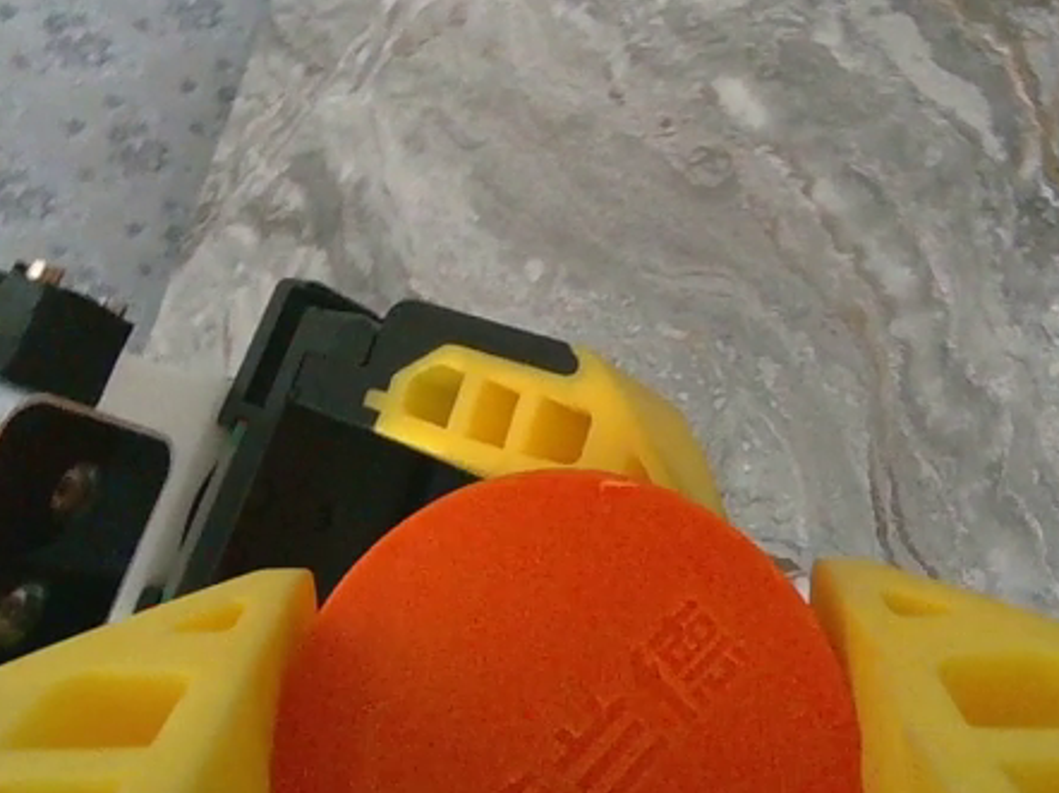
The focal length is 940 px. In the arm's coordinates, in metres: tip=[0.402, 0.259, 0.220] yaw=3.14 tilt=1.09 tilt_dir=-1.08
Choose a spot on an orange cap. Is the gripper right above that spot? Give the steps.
Orange cap: pixel (561, 652)
Going straight down, the gripper lands at: (557, 614)
Offset right in the picture ≈ 0.008 m
Offset up in the picture ≈ -0.005 m
Picture right, in the arm's axes = (cos(yaw), sin(yaw)) = (cos(3.14), sin(3.14)) = (-1.000, 0.002)
Picture up, in the arm's axes = (-sin(yaw), cos(yaw)) = (-0.002, -1.000)
Move = offset right × picture right + offset up × picture up = 0.008 × (-1.000, 0.002) + (-0.005) × (-0.002, -1.000) = (-0.008, 0.005) m
New position = tip + move = (0.402, 0.259) + (-0.008, 0.005) = (0.394, 0.264) m
Distance to move = √((-0.008)² + 0.005²) = 0.009 m
Lined up (within 0.02 m)? 0.009 < 0.02, so yes
